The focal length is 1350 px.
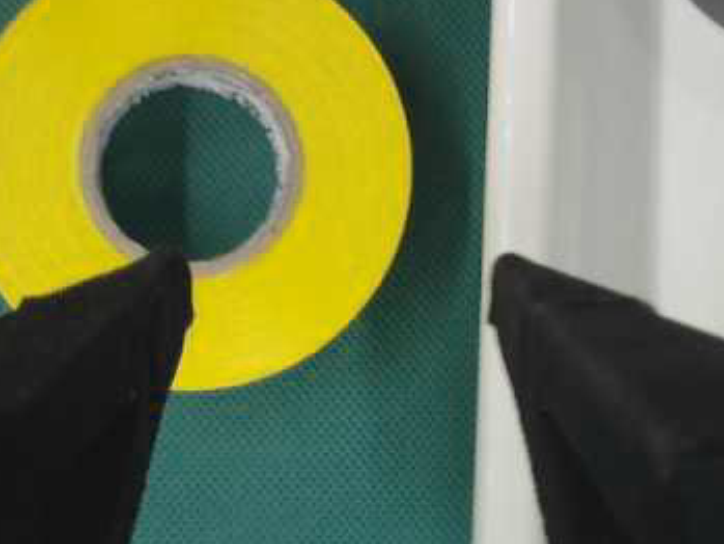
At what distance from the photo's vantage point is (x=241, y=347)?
0.22 meters

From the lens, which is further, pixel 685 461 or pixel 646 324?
pixel 646 324

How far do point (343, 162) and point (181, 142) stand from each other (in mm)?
33

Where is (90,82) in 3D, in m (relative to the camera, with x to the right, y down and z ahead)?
(-0.044, -0.031, 0.220)

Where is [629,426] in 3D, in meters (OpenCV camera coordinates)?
(0.021, 0.012, 0.105)

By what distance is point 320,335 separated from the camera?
0.22 m

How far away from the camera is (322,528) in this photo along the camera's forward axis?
240 mm

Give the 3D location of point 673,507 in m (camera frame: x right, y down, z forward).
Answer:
(0.022, 0.017, 0.095)

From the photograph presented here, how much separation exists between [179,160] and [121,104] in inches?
0.73

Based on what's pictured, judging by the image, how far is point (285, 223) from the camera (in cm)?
22.4

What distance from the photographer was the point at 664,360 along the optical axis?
11.0 centimetres

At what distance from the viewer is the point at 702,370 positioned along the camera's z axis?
0.11 meters

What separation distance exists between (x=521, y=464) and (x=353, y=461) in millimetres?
43

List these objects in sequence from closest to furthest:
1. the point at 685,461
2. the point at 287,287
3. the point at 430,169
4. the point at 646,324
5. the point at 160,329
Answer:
the point at 685,461 < the point at 646,324 < the point at 160,329 < the point at 287,287 < the point at 430,169

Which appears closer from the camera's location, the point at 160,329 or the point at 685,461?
the point at 685,461

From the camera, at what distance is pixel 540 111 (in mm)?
204

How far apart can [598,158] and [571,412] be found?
130mm

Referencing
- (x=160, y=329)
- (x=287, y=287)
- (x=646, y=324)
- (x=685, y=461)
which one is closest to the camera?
(x=685, y=461)

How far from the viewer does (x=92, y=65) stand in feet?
0.72

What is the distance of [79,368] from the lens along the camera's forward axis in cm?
11.2

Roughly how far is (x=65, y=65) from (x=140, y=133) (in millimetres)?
23

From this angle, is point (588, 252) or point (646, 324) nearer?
point (646, 324)

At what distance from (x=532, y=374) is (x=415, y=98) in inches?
4.53
